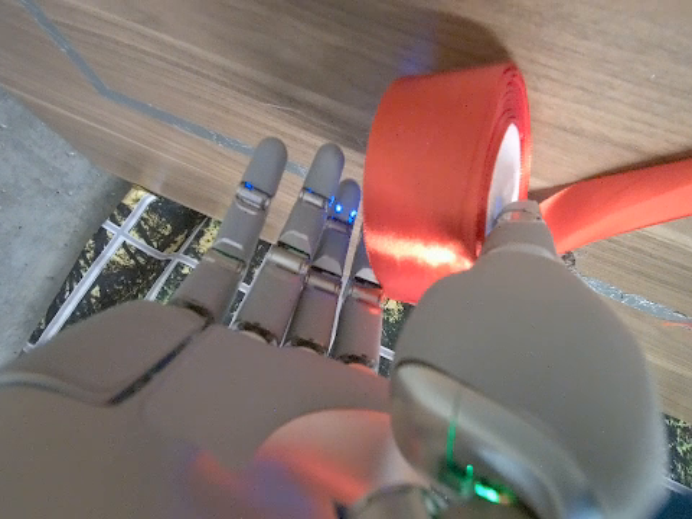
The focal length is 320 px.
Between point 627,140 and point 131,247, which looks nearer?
point 627,140

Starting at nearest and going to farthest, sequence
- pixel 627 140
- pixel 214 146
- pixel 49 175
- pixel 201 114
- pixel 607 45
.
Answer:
pixel 607 45 < pixel 627 140 < pixel 201 114 < pixel 214 146 < pixel 49 175

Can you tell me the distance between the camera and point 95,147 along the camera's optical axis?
46.7cm

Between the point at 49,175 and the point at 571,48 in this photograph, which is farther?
the point at 49,175

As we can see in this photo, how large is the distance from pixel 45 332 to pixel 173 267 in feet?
0.672

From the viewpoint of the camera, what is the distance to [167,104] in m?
0.276

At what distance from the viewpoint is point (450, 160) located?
95 millimetres

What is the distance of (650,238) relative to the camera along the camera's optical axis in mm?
180

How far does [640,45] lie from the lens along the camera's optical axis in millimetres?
109

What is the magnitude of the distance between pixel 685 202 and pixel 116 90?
39.5 centimetres

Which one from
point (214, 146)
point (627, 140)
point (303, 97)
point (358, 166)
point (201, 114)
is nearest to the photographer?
point (627, 140)

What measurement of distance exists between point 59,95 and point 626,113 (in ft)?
1.604

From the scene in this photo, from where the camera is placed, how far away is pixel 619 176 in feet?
0.481

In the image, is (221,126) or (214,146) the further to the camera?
(214,146)

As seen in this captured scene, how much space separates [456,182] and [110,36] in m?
0.264

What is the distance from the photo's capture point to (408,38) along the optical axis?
0.141 meters

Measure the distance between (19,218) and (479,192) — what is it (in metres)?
0.646

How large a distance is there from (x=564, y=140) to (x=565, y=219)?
0.036 meters

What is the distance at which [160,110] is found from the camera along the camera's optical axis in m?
0.290

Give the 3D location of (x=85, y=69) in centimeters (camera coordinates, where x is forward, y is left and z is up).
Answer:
(28.4, 22.2, 14.9)

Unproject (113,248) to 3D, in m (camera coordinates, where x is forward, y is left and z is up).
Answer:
(0.533, 0.380, 0.015)

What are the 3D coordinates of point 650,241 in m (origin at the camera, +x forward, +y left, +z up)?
(0.182, -0.176, 0.009)

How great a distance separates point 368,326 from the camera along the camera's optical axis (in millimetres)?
113
